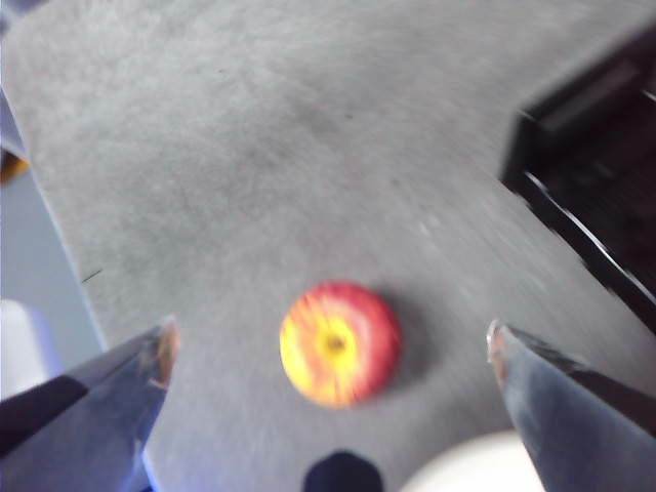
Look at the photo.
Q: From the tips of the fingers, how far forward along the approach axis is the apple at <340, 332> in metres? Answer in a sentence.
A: Depth-wise, along the approach, the apple at <340, 332> lies in front of the fingers by 0.099 m.
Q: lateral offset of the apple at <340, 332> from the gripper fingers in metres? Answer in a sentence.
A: The left/right gap between the gripper fingers and the apple at <340, 332> measures 0.003 m right.
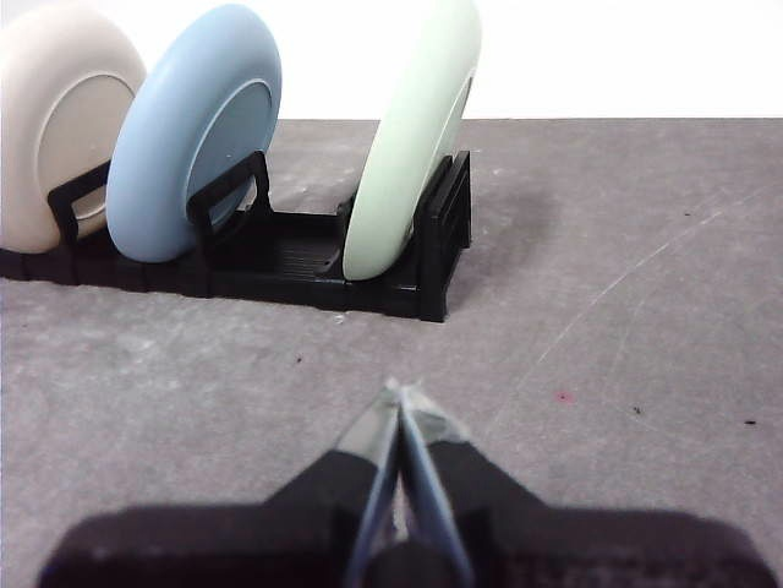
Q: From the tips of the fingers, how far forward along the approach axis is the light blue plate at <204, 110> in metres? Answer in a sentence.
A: Depth-wise, along the approach, the light blue plate at <204, 110> lies in front of the fingers by 0.240 m.
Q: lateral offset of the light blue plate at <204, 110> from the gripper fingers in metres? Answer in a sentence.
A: The left/right gap between the gripper fingers and the light blue plate at <204, 110> measures 0.119 m left.
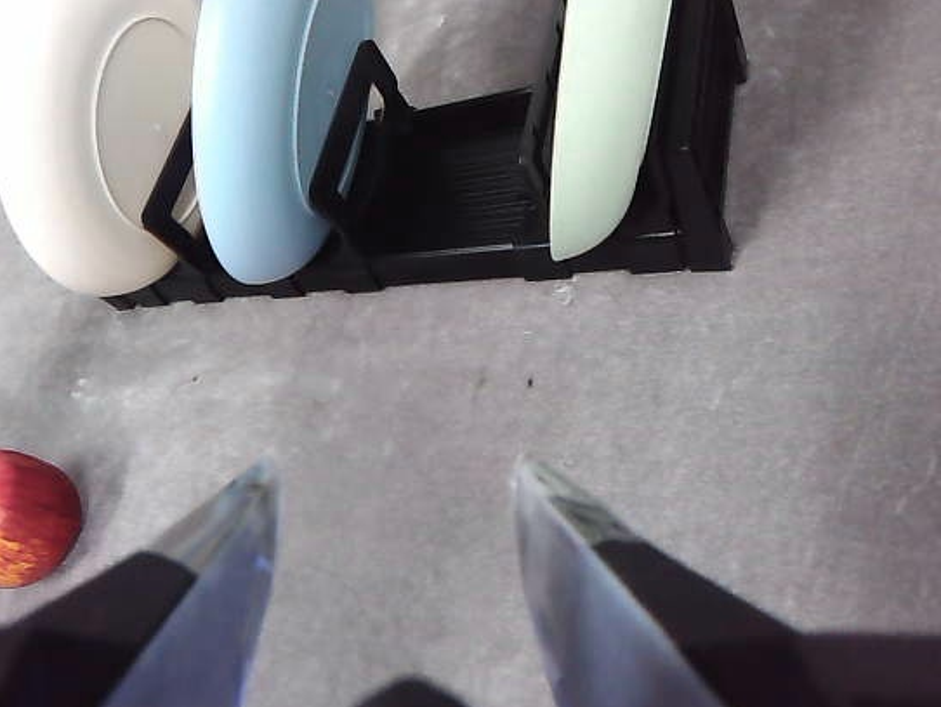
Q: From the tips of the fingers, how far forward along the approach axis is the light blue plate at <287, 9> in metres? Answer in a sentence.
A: Depth-wise, along the approach, the light blue plate at <287, 9> lies in front of the fingers by 0.212 m.
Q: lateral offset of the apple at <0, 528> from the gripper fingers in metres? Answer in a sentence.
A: The left/right gap between the gripper fingers and the apple at <0, 528> measures 0.204 m left.
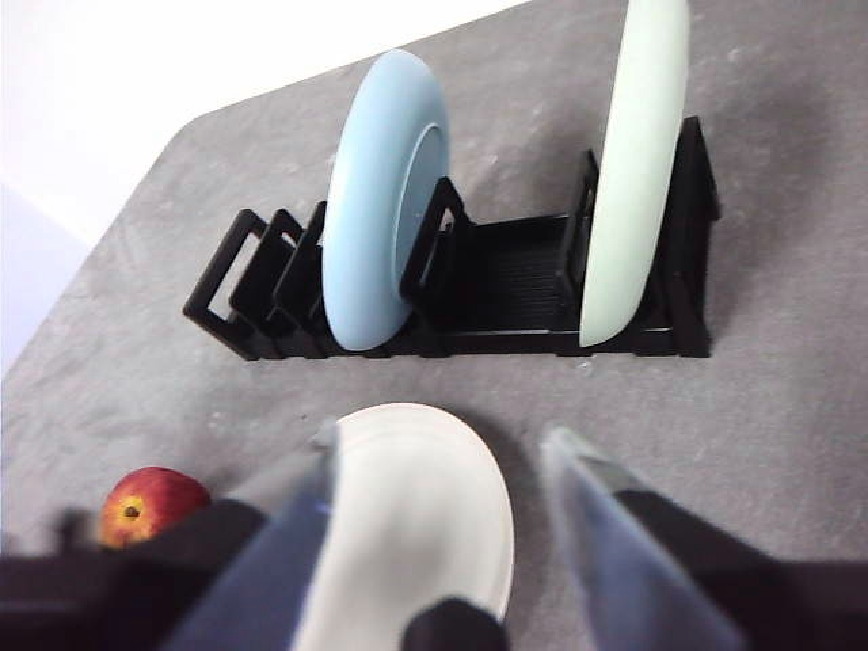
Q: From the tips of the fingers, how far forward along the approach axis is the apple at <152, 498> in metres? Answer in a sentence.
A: Depth-wise, along the approach, the apple at <152, 498> lies in front of the fingers by 0.237 m.
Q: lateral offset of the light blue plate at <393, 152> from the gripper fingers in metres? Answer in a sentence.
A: The left/right gap between the gripper fingers and the light blue plate at <393, 152> measures 0.027 m left.
